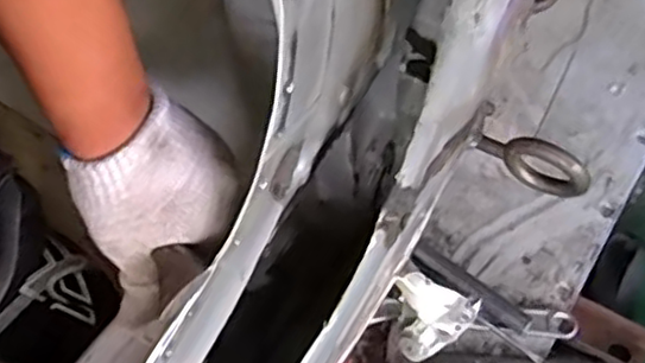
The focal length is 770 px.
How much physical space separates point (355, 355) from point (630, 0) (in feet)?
2.578

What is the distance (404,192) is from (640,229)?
1290mm

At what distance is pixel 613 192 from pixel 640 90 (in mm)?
197

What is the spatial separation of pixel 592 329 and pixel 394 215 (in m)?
1.170

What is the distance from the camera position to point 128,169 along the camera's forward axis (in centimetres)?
43.2

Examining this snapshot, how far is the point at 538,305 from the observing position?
975 mm

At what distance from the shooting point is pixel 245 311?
2.064ft

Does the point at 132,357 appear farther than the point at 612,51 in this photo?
No

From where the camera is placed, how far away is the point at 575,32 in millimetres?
1254

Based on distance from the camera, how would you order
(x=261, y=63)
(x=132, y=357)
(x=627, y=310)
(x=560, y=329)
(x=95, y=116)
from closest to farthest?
(x=95, y=116)
(x=132, y=357)
(x=261, y=63)
(x=560, y=329)
(x=627, y=310)

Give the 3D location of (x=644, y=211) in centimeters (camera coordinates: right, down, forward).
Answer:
(67.3, 6.3, 161.9)

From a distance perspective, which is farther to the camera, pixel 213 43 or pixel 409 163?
pixel 213 43

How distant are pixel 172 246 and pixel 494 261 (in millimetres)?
663

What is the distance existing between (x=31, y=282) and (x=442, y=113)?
319 millimetres

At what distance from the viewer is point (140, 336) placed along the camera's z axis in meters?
0.482

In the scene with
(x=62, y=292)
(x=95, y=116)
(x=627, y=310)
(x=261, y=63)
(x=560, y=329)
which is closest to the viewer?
(x=95, y=116)

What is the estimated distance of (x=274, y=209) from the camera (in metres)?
0.457

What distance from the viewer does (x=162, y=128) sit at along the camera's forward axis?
0.447 meters

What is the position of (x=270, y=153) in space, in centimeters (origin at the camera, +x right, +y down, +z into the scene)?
(-2.9, -1.5, 42.2)

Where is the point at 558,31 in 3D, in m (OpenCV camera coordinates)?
(0.384, -0.244, 1.254)

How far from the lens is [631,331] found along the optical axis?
4.854ft

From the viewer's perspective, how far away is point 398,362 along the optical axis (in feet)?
3.049

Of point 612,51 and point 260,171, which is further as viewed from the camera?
point 612,51
